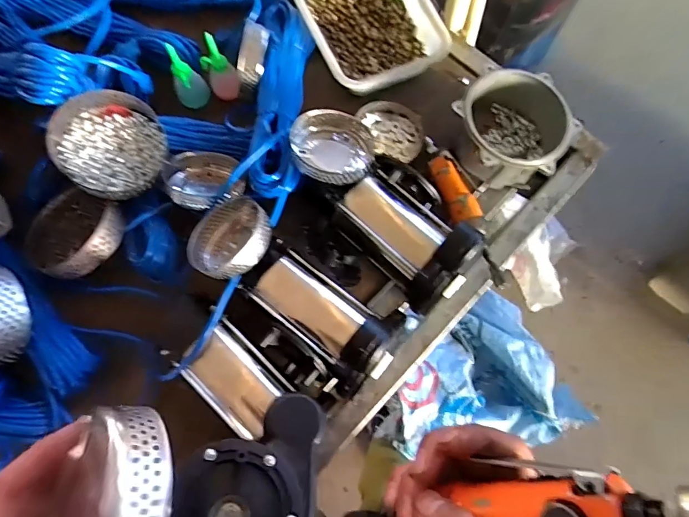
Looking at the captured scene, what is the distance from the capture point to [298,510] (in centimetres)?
34.5

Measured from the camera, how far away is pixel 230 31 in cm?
73.6

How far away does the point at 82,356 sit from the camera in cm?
56.2

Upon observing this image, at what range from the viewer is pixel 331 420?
567mm

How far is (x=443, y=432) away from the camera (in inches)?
9.19

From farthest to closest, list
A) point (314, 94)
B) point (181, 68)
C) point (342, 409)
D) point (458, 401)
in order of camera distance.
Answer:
1. point (458, 401)
2. point (314, 94)
3. point (181, 68)
4. point (342, 409)

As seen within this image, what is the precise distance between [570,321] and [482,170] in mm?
1274

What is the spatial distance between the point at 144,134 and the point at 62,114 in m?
0.097

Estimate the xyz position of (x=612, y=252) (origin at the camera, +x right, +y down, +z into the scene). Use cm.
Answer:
(92.9, -2.0, 150.8)

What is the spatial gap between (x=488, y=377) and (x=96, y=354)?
865 mm

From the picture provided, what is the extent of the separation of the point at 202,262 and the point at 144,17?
1.610ft

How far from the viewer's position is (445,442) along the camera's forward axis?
0.747ft

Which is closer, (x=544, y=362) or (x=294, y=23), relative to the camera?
(x=294, y=23)

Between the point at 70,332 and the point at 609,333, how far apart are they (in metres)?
1.597

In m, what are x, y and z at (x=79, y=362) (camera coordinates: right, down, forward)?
(-0.344, 0.136, 0.559)

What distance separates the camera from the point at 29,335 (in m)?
0.546

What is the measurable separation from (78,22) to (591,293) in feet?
5.403

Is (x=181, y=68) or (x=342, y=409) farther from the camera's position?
(x=181, y=68)

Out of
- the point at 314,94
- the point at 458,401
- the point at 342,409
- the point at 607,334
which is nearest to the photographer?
the point at 342,409

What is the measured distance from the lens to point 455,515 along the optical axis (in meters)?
0.204

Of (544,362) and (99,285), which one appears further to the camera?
(544,362)

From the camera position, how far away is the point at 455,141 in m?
0.670

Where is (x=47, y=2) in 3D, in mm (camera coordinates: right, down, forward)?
(-496, -427, 718)
